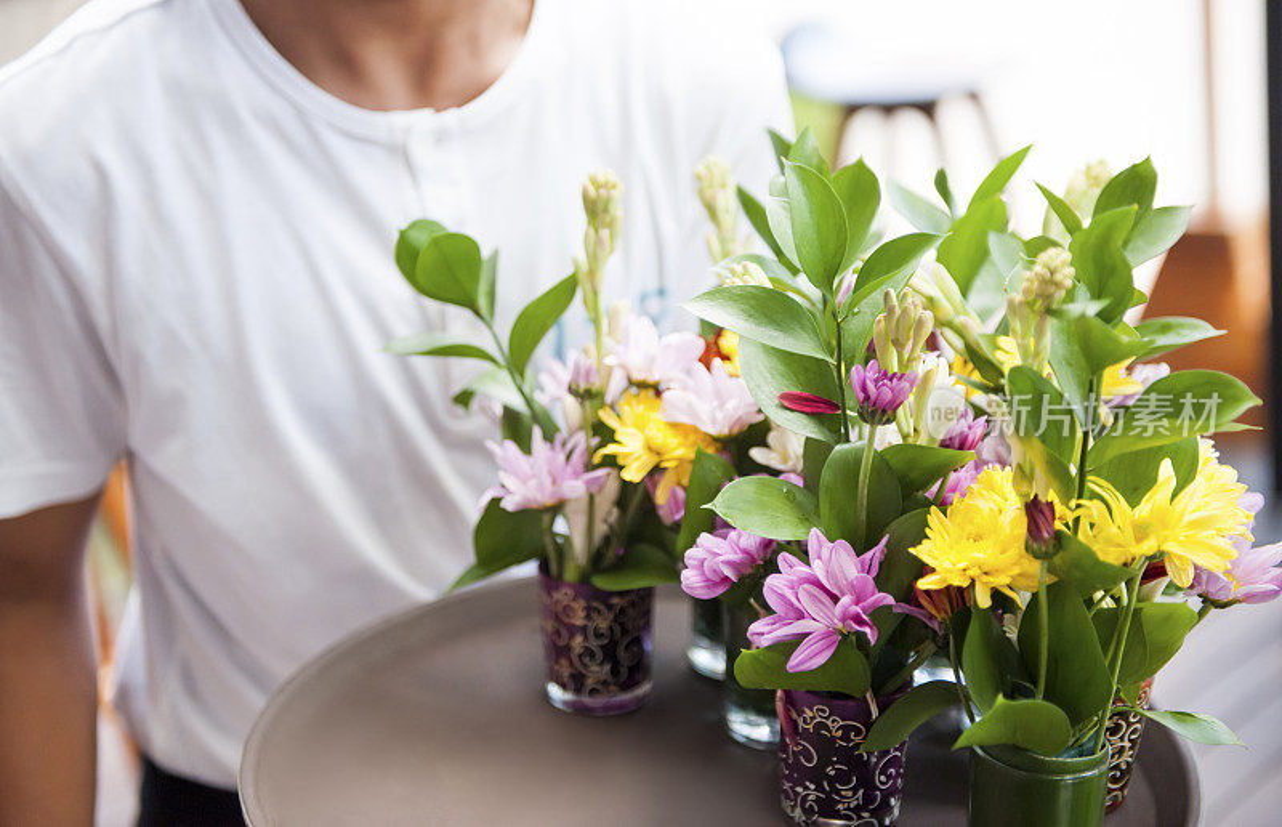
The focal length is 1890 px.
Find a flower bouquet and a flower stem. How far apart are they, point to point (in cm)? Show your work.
Flower bouquet: at (580, 447), depth ≈ 84.2 cm
Flower stem: at (1119, 649), depth ≈ 71.7 cm
Difference in the image plane ≈ 22.1 cm
Depth difference = 84.2 − 71.7 = 12.5 cm
Distance = √(difference in the image plane² + depth difference²) = √(22.1² + 12.5²) = 25.4 cm
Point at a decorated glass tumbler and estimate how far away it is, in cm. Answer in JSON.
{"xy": [596, 646], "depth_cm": 88.0}
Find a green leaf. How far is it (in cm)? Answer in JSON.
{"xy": [1175, 412], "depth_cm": 69.5}
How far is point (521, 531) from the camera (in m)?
0.884
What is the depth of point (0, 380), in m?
1.013
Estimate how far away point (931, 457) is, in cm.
73.9
